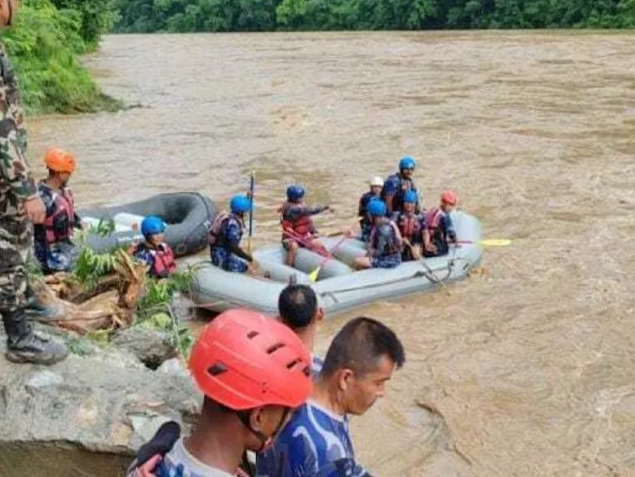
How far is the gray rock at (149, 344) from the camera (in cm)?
424.2
